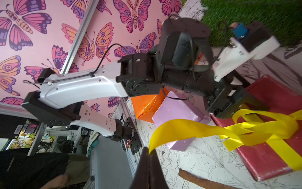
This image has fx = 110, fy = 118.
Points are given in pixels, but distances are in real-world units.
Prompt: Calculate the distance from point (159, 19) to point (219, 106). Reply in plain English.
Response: I get 0.667 m.

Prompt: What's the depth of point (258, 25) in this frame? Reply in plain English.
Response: Approximately 0.154 m.

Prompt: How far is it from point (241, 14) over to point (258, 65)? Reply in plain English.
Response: 0.180 m or so.

